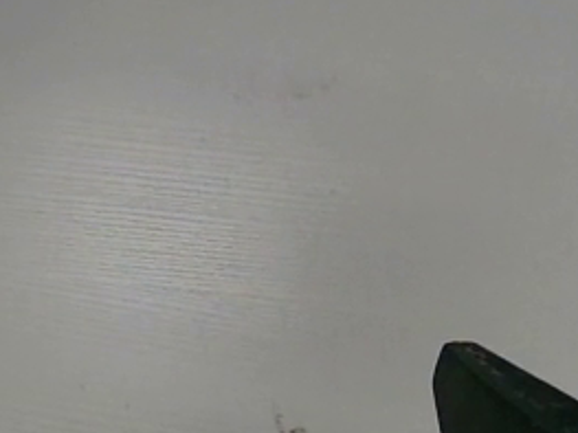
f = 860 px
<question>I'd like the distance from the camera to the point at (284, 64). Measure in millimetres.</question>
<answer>485 mm or so.</answer>
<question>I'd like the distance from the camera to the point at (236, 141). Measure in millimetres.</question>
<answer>466 mm or so.</answer>
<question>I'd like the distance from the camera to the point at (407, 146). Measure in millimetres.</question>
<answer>475 mm or so.</answer>
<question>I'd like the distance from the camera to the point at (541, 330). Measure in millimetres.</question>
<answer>448 mm or so.</answer>
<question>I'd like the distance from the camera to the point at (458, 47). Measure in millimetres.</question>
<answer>499 mm or so.</answer>
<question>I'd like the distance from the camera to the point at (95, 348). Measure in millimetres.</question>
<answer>422 mm or so.</answer>
